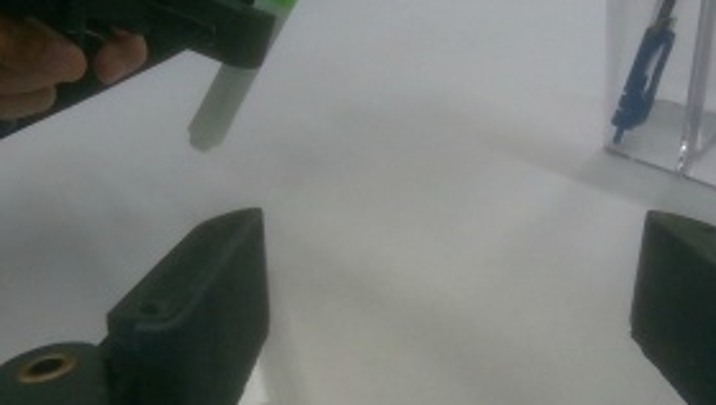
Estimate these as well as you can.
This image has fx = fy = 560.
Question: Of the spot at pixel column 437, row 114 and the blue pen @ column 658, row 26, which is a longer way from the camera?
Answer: spot at pixel column 437, row 114

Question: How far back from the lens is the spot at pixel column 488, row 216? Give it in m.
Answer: 0.272

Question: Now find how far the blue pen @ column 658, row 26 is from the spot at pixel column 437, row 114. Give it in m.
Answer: 0.151

